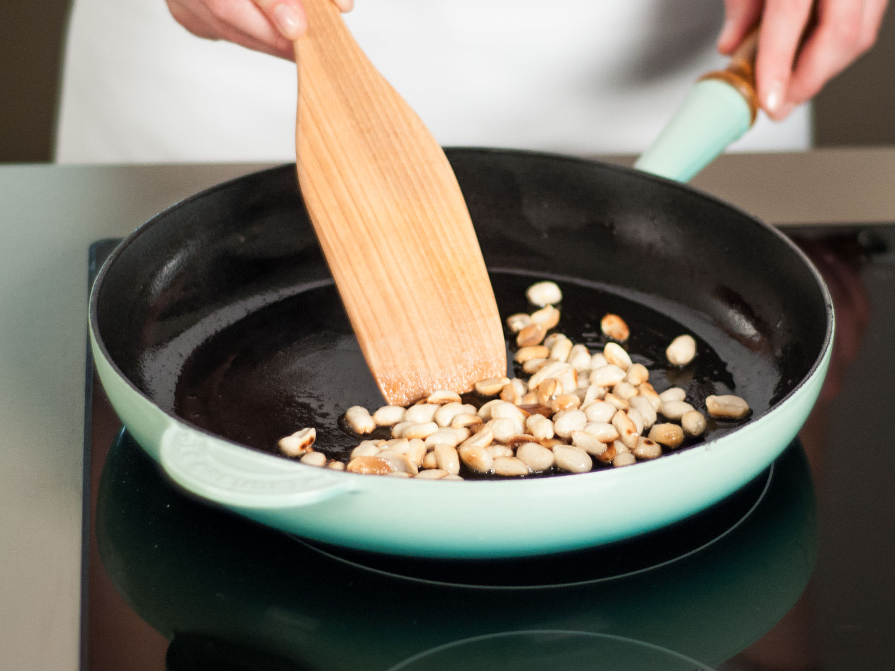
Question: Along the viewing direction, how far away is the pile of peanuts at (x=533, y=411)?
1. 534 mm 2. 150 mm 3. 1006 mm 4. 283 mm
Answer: 1

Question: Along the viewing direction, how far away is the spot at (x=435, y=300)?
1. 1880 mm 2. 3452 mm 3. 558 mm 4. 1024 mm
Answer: 3

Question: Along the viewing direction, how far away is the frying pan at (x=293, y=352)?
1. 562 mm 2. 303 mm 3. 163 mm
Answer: 1

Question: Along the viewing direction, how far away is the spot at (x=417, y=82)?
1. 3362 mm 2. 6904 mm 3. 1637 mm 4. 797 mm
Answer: 4

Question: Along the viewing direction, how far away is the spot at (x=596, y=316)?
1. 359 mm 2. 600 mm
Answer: 2

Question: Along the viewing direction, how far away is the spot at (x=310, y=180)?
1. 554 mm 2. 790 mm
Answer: 1

